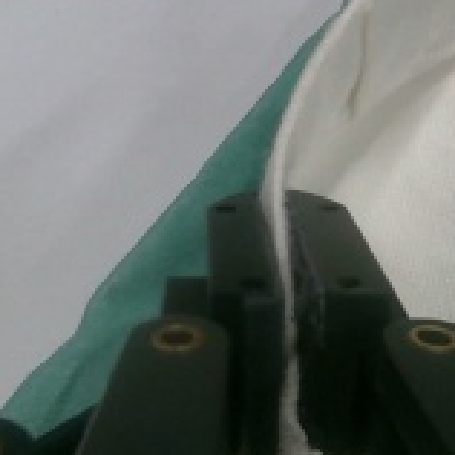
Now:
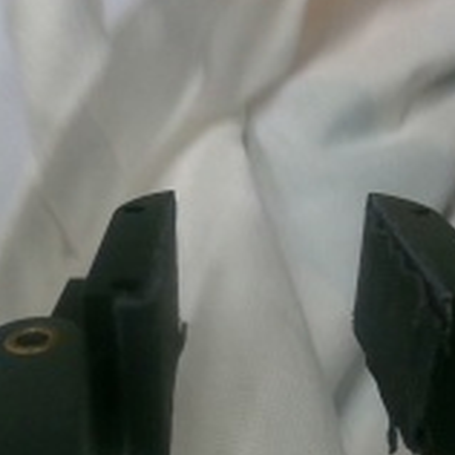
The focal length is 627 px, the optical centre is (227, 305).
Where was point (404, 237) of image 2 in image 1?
on the gripper
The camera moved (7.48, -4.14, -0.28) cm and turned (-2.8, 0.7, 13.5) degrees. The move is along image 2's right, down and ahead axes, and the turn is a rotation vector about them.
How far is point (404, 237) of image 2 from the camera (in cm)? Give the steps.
Same point in image 1: it moves with the camera, so can't triangulate
Estimated depth: about 9.9 cm
